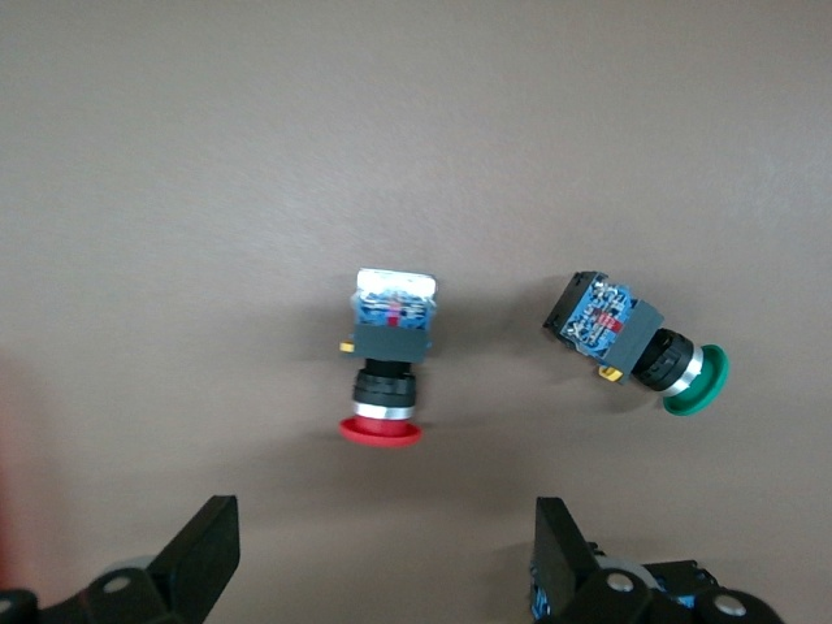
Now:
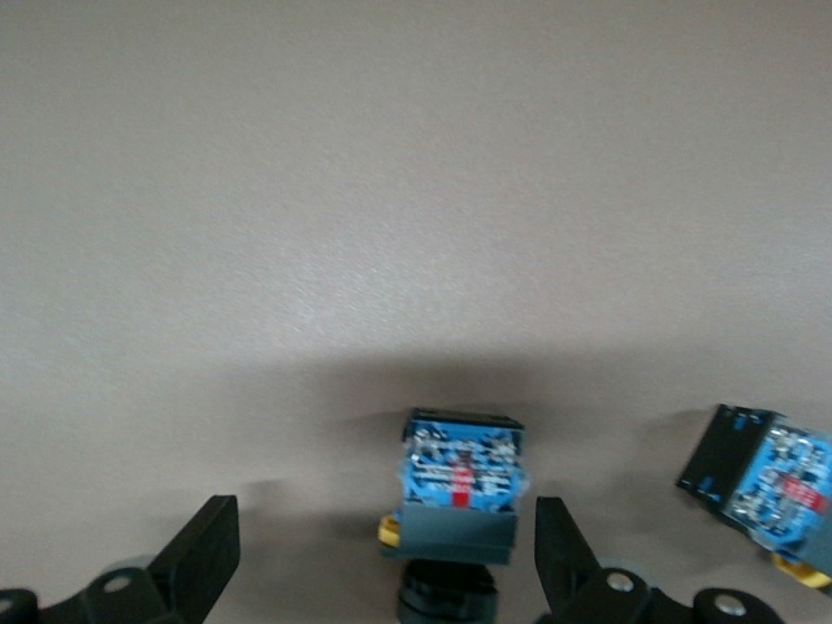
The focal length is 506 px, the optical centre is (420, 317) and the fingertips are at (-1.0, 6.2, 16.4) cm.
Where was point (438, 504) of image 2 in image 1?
[378, 324]
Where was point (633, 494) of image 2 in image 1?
[515, 332]
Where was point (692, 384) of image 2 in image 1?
[557, 257]
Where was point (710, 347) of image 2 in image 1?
[572, 232]
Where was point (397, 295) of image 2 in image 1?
[354, 191]
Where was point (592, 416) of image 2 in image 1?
[488, 278]
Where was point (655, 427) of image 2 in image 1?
[531, 287]
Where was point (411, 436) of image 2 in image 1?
[361, 282]
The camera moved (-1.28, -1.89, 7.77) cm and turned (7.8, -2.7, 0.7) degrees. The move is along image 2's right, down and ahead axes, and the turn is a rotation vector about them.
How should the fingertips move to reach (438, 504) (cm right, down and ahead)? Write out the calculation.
Same point in image 1: (378, 324)
Lens distortion: small
Without the rotation = (378, 324) rotated by (-7.8, 2.7, -0.7) degrees = (402, 394)
Disparity in y = 394 - 504 = -110 px
Pixels from centre = 394 - 317 = 77 px
Depth = (focal length · move down - pixels from centre · move ahead) / disparity = (506 · (-1.89) - 77 · 7.77) / (-110) = (-956.34 - 598.29) / (-110) = -1554.63 / (-110) = 14.1 cm
Right of the camera = (x - centre x) · depth / focal length = (438 - 420) · 14.1 / 506 = 0.5 cm
Down from the camera = (y - centre y) · depth / focal length = (504 - 317) · 14.1 / 506 = 5.2 cm
From the fingertips = (right, down, depth) - fingertips = (0.5, 5.2, 14.1) - (-1.0, 6.2, 16.4) = (1.5, -1.0, -2.3) cm
Between the fingers? maybe
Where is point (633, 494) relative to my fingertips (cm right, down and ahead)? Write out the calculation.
Same point in image 1: (515, 332)
Lens distortion: small
Without the rotation = (515, 332) rotated by (-7.8, 2.7, -0.7) degrees = (542, 401)
Disparity in y = 401 - 494 = -93 px
Pixels from centre = 401 - 317 = 84 px
Depth = (focal length · move down - pixels from centre · move ahead) / disparity = (506 · (-1.89) - 84 · 7.77) / (-93) = (-956.34 - 652.68) / (-93) = -1609.02 / (-93) = 17.3 cm
Right of the camera = (x - centre x) · depth / focal length = (633 - 420) · 17.3 / 506 = 7.3 cm
Down from the camera = (y - centre y) · depth / focal length = (494 - 317) · 17.3 / 506 = 6.1 cm
From the fingertips = (right, down, depth) - fingertips = (7.3, 6.1, 17.3) - (-1.0, 6.2, 16.4) = (8.3, -0.1, 0.9) cm
Between the fingers? no
